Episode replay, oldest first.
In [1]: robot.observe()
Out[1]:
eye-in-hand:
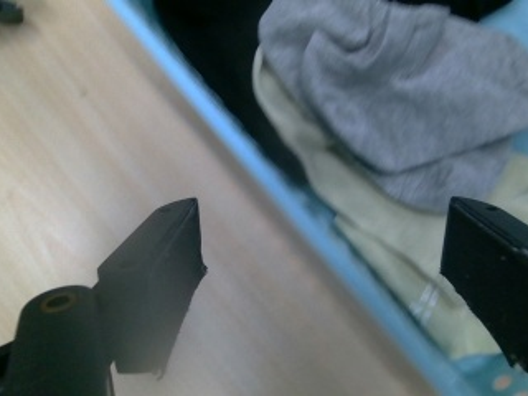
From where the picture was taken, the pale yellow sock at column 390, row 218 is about 18.5 cm away.
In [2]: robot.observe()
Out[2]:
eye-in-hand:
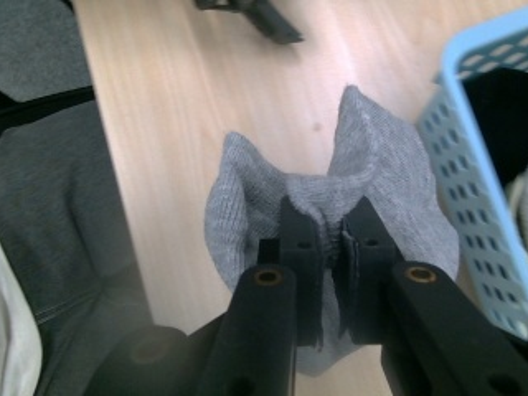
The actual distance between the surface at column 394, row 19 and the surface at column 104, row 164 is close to 29.1 cm.
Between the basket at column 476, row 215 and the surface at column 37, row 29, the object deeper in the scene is the surface at column 37, row 29.
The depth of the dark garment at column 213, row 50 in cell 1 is 20.1 cm.
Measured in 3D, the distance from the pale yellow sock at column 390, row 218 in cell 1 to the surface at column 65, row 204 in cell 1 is 20.2 cm.
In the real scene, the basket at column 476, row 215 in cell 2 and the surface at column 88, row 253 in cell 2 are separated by 35.5 cm, point to point.
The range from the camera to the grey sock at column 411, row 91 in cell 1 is 17.9 cm.
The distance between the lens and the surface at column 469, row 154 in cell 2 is 17.3 cm.
